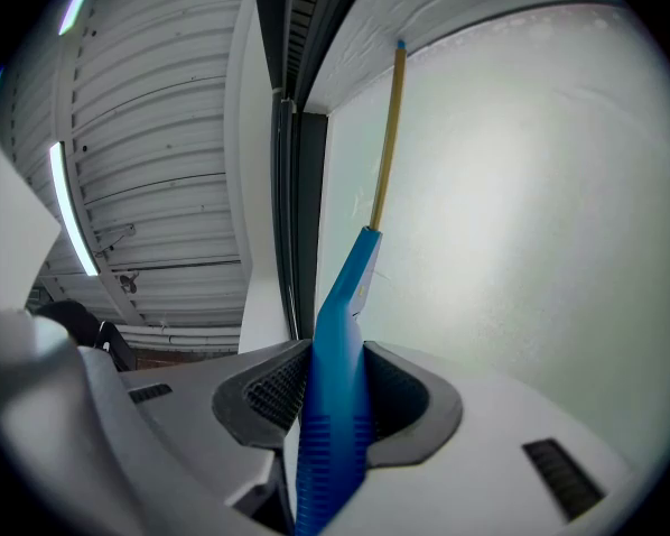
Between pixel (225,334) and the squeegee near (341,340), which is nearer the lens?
squeegee near (341,340)
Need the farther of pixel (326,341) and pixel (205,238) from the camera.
pixel (205,238)
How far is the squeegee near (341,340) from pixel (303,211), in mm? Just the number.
346
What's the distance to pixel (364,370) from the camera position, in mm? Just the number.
88
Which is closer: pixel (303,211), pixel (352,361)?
pixel (352,361)
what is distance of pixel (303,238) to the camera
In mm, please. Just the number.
424
